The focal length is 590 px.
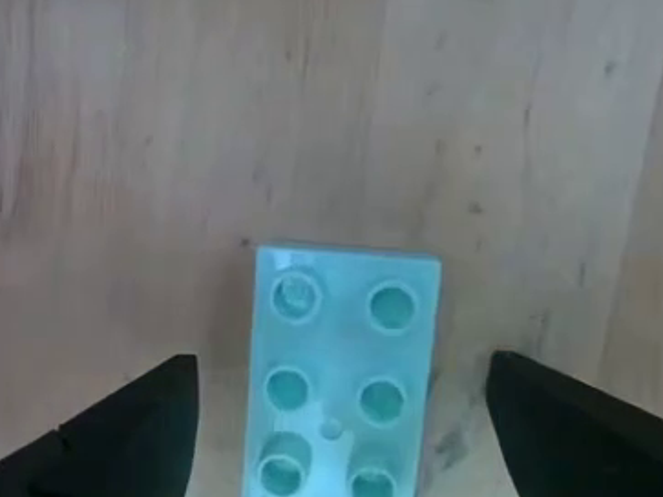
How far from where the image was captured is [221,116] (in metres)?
0.107

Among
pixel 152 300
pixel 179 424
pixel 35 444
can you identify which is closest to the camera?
pixel 35 444

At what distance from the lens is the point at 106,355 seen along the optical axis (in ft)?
0.377

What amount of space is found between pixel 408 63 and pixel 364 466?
7.0 centimetres

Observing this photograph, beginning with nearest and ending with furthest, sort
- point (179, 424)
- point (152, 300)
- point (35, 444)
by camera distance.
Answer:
point (35, 444), point (179, 424), point (152, 300)

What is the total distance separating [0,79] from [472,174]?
0.090 m

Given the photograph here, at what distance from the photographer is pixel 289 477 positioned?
0.108 m

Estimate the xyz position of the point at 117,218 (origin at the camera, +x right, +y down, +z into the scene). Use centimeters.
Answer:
(-4.1, -0.6, 11.1)

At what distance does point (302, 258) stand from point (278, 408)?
0.028m

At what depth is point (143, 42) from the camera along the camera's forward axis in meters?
0.106

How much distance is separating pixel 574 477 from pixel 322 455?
0.044 meters

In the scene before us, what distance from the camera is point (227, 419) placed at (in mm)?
114

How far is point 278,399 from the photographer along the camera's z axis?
0.347 feet

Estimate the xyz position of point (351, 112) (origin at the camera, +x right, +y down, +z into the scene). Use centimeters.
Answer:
(0.3, -2.4, 10.5)

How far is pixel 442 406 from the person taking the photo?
4.35 inches

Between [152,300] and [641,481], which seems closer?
[641,481]

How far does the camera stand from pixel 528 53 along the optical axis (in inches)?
4.01

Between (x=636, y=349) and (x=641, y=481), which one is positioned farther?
(x=636, y=349)

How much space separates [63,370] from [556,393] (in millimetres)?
92

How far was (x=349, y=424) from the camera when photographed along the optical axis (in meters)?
0.106

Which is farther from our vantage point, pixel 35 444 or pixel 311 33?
pixel 311 33

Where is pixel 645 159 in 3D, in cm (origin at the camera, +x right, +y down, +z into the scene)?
(5.2, -1.5, 10.3)

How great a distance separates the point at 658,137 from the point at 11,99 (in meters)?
0.116
